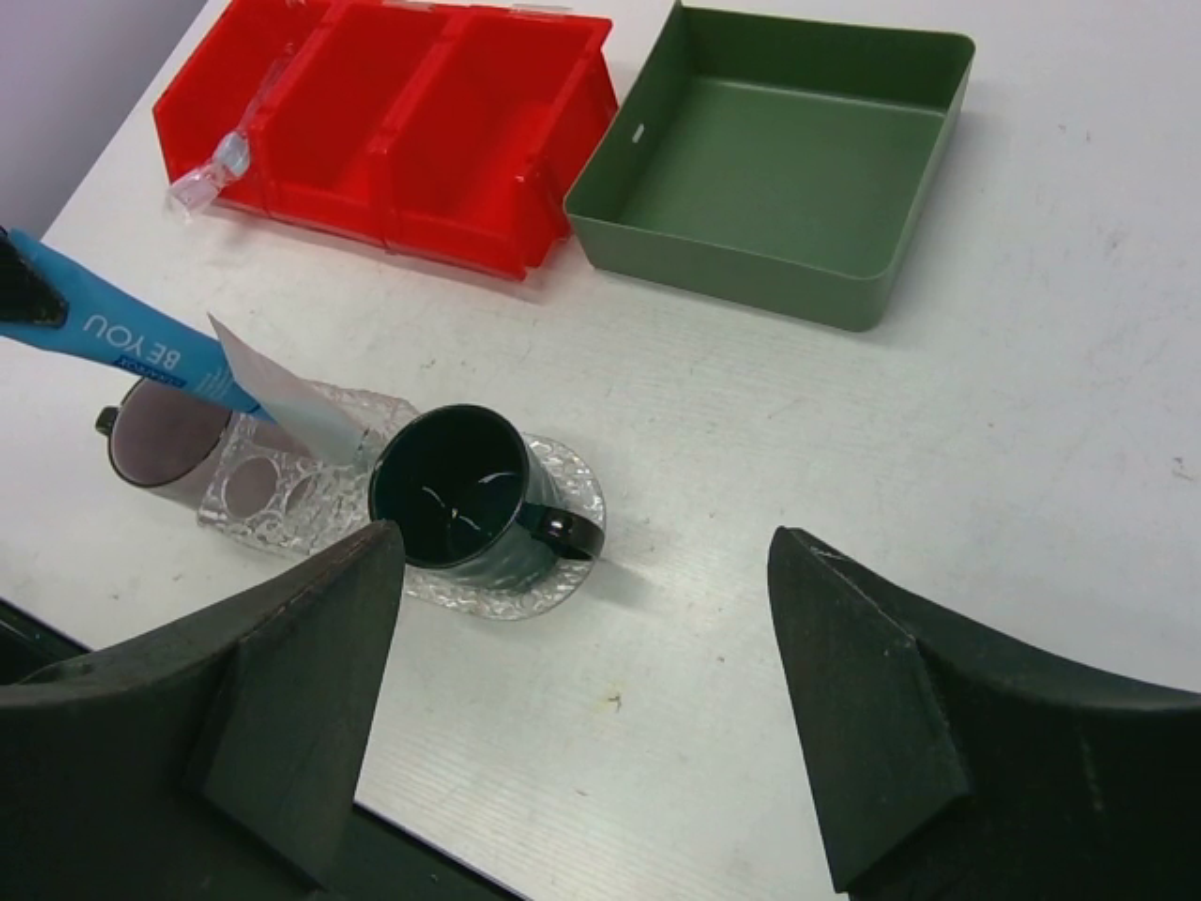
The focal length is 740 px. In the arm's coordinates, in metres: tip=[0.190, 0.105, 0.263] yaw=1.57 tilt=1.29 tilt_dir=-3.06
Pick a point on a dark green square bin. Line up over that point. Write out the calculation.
Dark green square bin: at (760, 169)
Going straight down, the gripper lands at: (726, 680)
Offset right in the image ≈ 0.047 m
Offset up in the image ≈ 0.333 m
Image right, in the arm's axes = (cos(yaw), sin(yaw)) = (cos(1.57), sin(1.57)) = (0.001, 1.000)
Image up, in the arm's axes = (-sin(yaw), cos(yaw)) = (-1.000, 0.001)
Move = offset right × image right + offset up × image up = 0.047 × (0.001, 1.000) + 0.333 × (-1.000, 0.001) = (-0.333, 0.047) m
Goal = tip + move = (0.190, 0.105) + (-0.333, 0.047) = (-0.143, 0.152) m
Length of the move = √((-0.333)² + 0.047²) = 0.336 m
Already lined up (within 0.02 m)? 0.336 ≥ 0.02, so no
